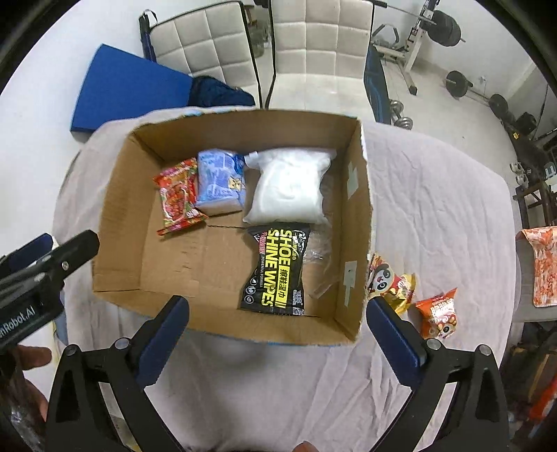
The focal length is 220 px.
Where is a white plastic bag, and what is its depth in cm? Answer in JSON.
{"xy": [289, 186], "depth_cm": 22.7}
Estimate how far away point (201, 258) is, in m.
0.290
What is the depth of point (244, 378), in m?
0.250
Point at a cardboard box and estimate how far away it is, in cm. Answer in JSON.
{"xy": [360, 223], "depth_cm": 20.2}
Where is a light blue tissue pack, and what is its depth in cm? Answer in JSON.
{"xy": [219, 181], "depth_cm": 27.2}
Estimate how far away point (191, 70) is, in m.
0.619
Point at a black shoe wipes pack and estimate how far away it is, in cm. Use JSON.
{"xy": [279, 271], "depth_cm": 25.8}
